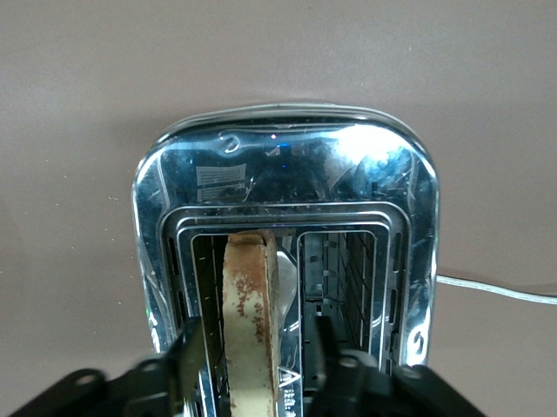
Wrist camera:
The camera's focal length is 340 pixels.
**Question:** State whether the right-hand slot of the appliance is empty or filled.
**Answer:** The right-hand slot is empty.

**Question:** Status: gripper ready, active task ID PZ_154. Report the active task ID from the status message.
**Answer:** The active task ID is PZ_154.

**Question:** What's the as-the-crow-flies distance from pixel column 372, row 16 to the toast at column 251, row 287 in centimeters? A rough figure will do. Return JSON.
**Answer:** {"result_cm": 26}

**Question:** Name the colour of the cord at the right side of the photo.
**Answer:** The cord is white.

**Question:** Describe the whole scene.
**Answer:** A shiny metal toaster with two slots sits on a plain greyish surface, seen from above, with a slice of bread sticking out of one slot. Dark gripper fingers reach in from the bottom edge, and a few crumbs are scattered on the surface.

